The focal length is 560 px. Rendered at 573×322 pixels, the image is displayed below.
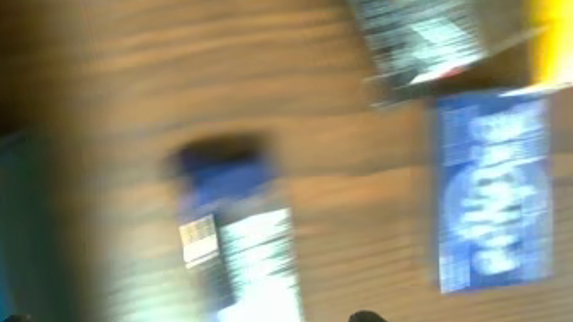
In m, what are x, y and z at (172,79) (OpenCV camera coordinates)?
(-0.044, -0.032, 0.212)

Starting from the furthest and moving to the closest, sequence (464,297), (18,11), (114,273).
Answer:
(464,297), (114,273), (18,11)

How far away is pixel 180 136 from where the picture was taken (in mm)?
216

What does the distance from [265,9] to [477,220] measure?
113 millimetres

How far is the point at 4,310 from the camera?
0.172 m

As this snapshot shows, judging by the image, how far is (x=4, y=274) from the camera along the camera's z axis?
0.563 ft

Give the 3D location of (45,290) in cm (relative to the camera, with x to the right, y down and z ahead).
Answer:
(-9.5, 5.2, 20.8)

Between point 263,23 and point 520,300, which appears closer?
point 263,23

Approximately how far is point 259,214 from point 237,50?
0.210 feet

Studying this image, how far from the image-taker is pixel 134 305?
223 mm

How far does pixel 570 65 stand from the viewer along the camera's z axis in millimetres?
216

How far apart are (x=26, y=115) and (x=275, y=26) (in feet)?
0.336

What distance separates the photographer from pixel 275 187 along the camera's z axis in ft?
0.751

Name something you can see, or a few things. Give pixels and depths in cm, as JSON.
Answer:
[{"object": "dark blue bar", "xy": [241, 295], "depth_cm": 21.0}, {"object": "small blue packet", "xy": [494, 190], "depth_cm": 22.4}]

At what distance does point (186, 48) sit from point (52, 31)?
0.168 ft

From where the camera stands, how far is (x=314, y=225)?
0.236 m

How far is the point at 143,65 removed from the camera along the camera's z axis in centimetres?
20.8

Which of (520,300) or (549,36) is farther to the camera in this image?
(520,300)
